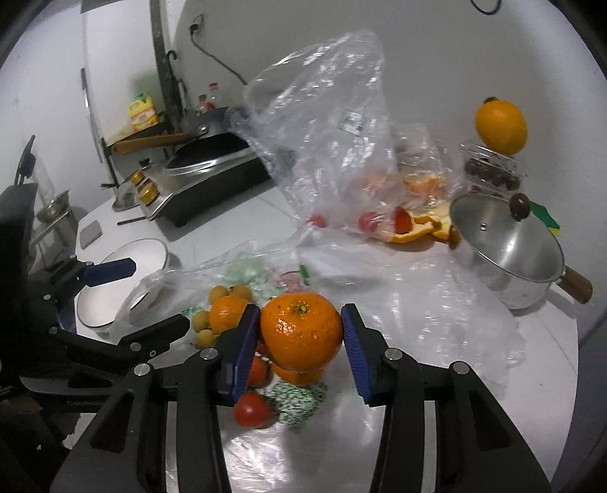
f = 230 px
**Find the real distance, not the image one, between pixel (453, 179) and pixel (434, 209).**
0.065 m

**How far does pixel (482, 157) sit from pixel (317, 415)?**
0.425 m

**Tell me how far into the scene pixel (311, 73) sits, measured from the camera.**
0.235 m

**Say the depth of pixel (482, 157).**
0.280 m

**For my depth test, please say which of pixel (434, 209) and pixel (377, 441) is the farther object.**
Pixel (434, 209)

